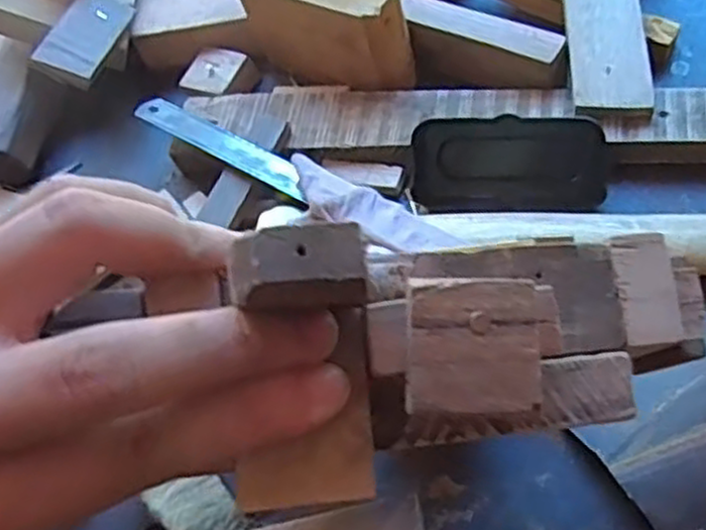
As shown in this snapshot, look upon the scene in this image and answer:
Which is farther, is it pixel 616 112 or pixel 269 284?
pixel 616 112

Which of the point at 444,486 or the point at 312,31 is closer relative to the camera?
the point at 444,486

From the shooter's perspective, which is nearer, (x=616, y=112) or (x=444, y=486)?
(x=444, y=486)

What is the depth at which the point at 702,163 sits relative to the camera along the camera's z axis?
0.420 metres

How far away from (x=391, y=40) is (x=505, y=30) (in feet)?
0.228

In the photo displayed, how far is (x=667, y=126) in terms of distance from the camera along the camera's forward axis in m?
0.421

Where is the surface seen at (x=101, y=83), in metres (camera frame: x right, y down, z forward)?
(-0.166, -0.122, 0.551)

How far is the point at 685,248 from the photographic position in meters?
0.374

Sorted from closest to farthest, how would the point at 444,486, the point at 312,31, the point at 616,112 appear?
the point at 444,486 < the point at 616,112 < the point at 312,31

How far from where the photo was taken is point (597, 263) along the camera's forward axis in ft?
0.711

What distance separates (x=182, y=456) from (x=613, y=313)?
0.123 meters

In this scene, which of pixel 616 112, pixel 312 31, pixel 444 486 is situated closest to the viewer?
pixel 444 486

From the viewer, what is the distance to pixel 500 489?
35.8cm

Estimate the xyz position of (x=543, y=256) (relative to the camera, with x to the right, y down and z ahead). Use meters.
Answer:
(0.055, -0.002, 0.215)

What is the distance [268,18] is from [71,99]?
146 mm

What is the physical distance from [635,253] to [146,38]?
0.425m

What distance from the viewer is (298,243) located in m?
0.167

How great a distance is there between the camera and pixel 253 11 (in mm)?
511

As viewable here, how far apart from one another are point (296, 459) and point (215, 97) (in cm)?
37.6

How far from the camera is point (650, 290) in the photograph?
216mm

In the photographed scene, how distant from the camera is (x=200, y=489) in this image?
14.84 inches

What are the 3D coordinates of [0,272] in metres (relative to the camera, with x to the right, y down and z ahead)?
(-0.076, 0.002, 0.180)

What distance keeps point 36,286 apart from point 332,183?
0.855 feet
